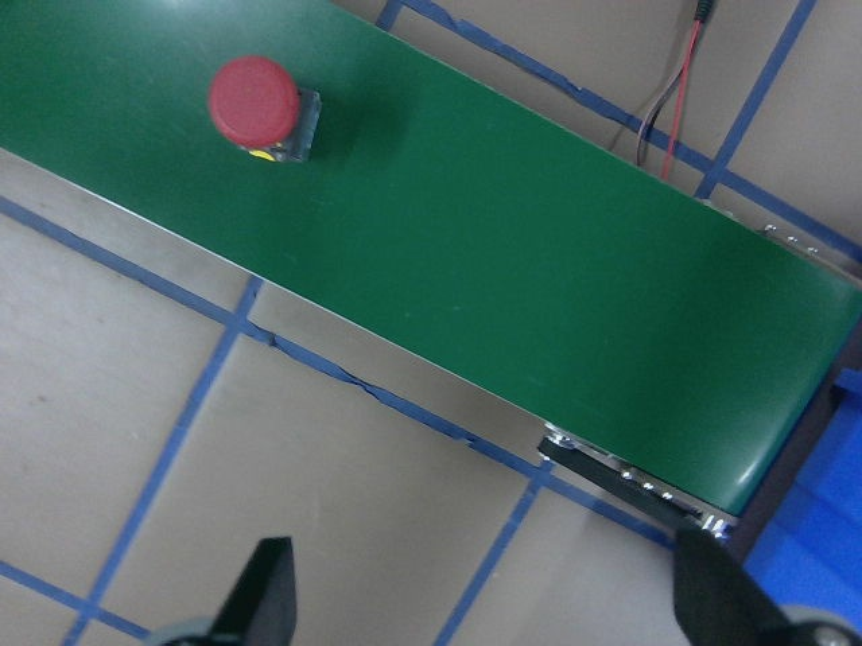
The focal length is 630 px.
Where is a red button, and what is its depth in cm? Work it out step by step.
Location: (252, 90)
Edge pixels: (253, 55), (253, 147)
Size in pixels = 147 − 55 = 92 px
Physical size ≈ 4.0 cm
Distance = focal length × physical size / size in pixels = 630 × 4.0 / 92 = 27.4 cm
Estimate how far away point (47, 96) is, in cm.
33.3
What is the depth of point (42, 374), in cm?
42.8
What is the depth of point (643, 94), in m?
0.407
